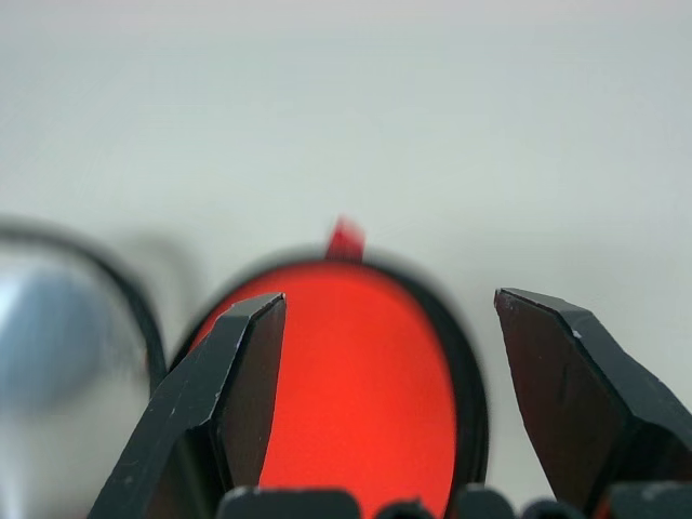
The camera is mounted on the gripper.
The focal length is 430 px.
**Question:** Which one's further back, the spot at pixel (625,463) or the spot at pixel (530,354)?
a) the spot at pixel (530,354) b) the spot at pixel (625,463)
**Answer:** a

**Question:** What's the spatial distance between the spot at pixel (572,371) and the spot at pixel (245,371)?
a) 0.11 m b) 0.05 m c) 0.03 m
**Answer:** b

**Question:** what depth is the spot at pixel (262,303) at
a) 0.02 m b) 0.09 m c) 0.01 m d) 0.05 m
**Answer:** b

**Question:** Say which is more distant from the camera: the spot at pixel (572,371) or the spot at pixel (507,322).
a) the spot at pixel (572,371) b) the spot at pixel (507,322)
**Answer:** b

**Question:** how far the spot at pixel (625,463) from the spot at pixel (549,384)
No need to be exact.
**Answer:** 0.02 m

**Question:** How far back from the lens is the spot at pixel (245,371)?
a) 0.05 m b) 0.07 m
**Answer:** b

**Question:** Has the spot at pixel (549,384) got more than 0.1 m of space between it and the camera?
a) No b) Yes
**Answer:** a

